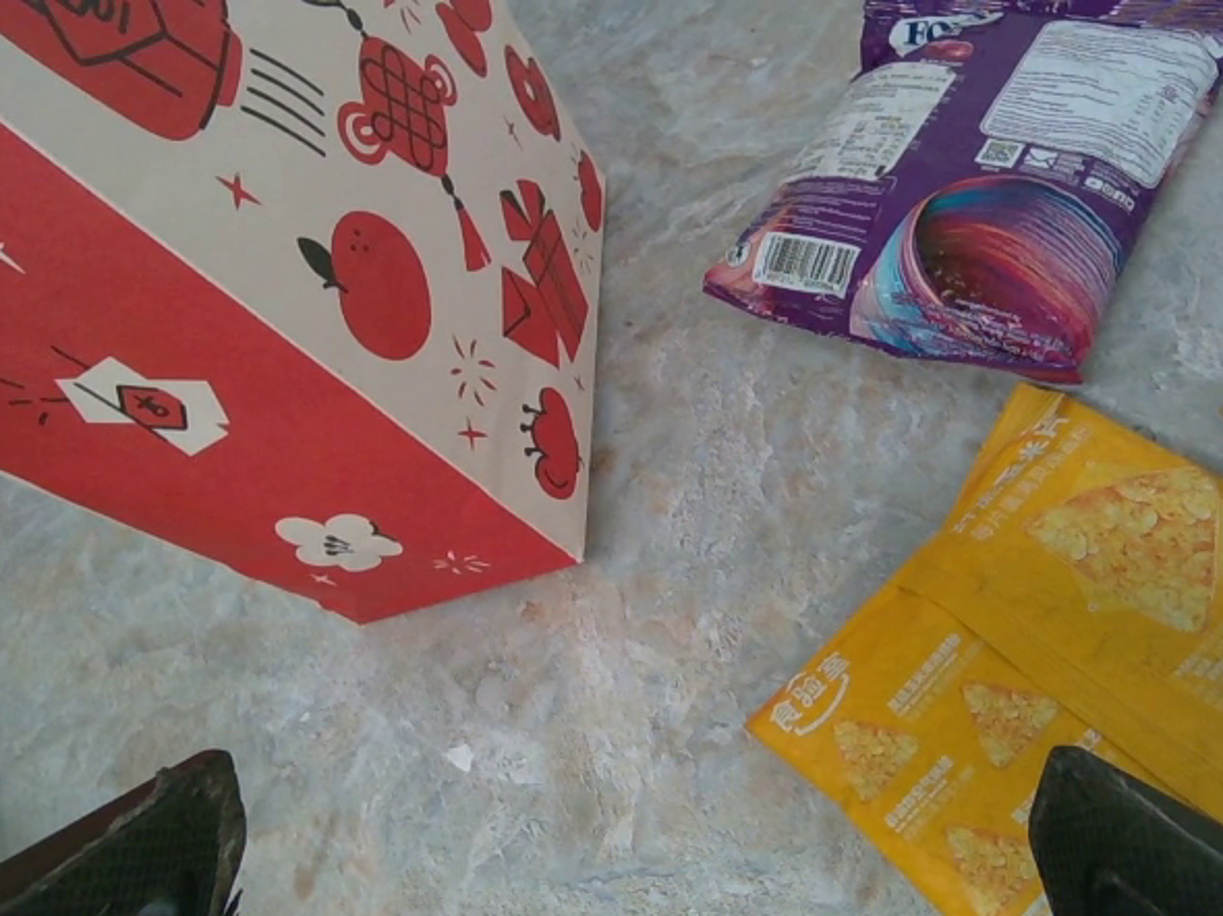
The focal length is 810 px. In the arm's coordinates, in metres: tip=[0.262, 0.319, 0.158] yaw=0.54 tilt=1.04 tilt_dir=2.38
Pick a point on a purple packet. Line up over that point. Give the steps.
Purple packet: at (1008, 146)
Going straight down, the gripper lands at: (871, 888)
Gap right in the picture ≈ 0.082 m
Gap up in the picture ≈ 0.210 m
Picture right, in the arm's axes = (cos(yaw), sin(yaw)) = (cos(0.54), sin(0.54)) = (0.858, 0.514)
Picture up, in the arm's axes = (-sin(yaw), cos(yaw)) = (-0.514, 0.858)
Move = gap right × picture right + gap up × picture up = 0.082 × (0.858, 0.514) + 0.210 × (-0.514, 0.858) = (-0.038, 0.222) m
Goal = tip + move = (0.262, 0.319) + (-0.038, 0.222) = (0.224, 0.541) m
Distance to move = √((-0.038)² + 0.222²) = 0.225 m
Lined up before moving (within 0.02 m)? 0.225 ≥ 0.02, so no
